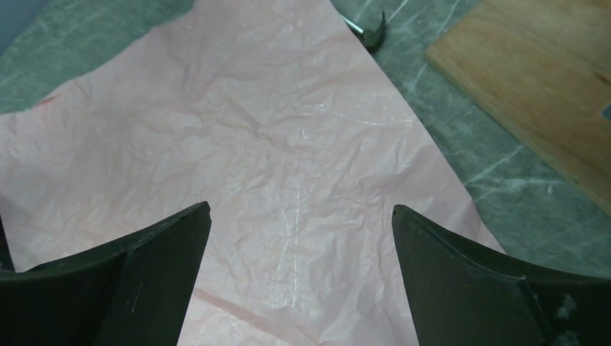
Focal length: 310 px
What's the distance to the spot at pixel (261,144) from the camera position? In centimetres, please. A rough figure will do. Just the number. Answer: 39
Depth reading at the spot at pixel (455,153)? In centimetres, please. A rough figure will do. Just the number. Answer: 34
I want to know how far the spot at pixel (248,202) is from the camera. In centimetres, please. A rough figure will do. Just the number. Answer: 38
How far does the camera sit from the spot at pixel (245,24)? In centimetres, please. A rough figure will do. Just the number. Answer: 43
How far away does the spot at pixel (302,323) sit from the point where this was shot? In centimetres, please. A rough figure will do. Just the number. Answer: 33
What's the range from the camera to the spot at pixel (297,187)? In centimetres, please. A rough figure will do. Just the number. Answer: 37
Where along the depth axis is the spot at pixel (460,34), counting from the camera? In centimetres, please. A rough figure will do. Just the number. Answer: 35
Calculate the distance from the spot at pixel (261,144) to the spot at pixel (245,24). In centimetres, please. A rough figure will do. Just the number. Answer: 18
